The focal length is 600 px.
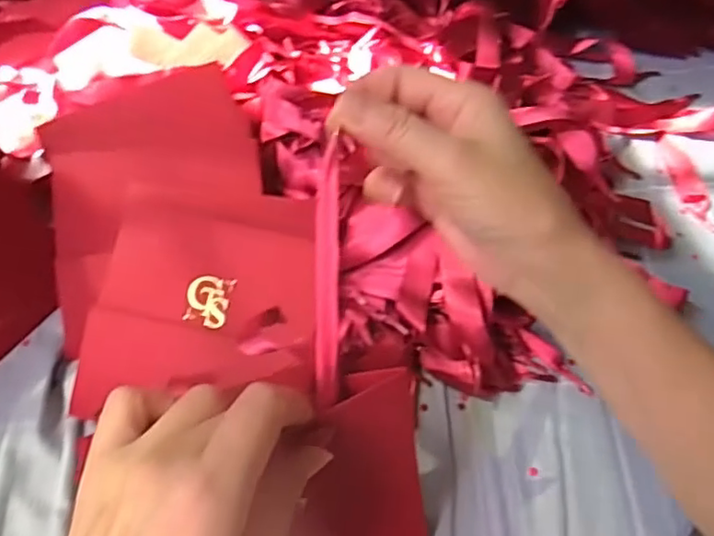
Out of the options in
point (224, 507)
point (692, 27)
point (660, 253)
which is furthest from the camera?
point (692, 27)

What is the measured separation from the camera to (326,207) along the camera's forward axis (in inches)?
10.00

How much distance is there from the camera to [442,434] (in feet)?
1.233

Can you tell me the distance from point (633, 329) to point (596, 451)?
0.492ft

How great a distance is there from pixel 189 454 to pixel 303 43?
0.421 m

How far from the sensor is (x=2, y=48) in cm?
58.5

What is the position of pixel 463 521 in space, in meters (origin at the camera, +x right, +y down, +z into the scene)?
(0.062, 0.146, 0.345)

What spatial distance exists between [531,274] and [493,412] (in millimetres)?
165

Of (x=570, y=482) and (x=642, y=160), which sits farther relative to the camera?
(x=642, y=160)

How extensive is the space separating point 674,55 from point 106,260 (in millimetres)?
600

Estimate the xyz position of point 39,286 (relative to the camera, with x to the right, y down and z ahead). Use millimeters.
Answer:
(-219, 13, 421)

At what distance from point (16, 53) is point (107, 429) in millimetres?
509

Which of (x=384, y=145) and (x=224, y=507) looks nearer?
(x=224, y=507)

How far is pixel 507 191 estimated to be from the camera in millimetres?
236

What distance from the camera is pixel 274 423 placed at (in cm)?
21.4

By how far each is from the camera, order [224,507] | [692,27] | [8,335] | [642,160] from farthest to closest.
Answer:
[692,27] > [642,160] > [8,335] > [224,507]

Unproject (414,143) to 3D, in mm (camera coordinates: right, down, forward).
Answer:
(23, -51, 243)

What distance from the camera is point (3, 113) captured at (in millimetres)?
554

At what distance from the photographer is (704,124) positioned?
543 mm

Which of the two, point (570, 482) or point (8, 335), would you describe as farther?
point (8, 335)

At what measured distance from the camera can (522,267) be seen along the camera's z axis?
249 millimetres

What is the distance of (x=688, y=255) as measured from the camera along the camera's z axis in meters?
0.463

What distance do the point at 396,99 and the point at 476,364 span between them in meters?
0.187
